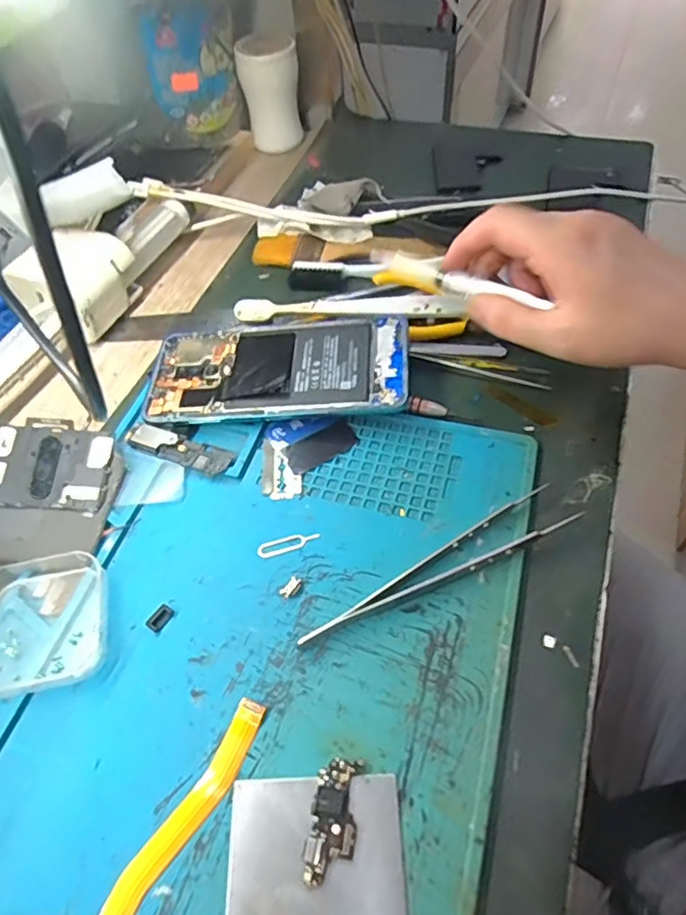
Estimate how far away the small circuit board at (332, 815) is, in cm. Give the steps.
Edge pixels: (340, 759), (318, 886)
Physical size across the view ≈ 5.1 cm
Size in the image = √((340 − 318)² + (886 − 759)²) = 129 px
Focal length ≈ 580 px
Depth = focal length × physical size / size in the image = 580 × 5.1 / 129 = 22.9 cm
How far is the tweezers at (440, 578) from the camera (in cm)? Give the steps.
Edge pixels: (298, 647), (582, 512)
Physical size across the view ≈ 15.6 cm
Size in the image = √((582 − 298)² + (647 − 512)²) = 314 px
Depth = focal length × physical size / size in the image = 580 × 15.6 / 314 = 28.8 cm
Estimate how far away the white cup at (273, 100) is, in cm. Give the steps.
Edge pixels: (262, 33), (279, 154)
Physical size across the view ≈ 11.3 cm
Size in the image = √((279 − 262)² + (154 − 33)²) = 122 px
Depth = focal length × physical size / size in the image = 580 × 11.3 / 122 = 53.7 cm
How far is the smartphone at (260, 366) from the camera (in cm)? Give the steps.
Edge pixels: (152, 377), (407, 363)
Physical size across the view ≈ 15.9 cm
Size in the image = √((407 − 152)² + (377 − 363)²) = 255 px
Depth = focal length × physical size / size in the image = 580 × 15.9 / 255 = 36.2 cm
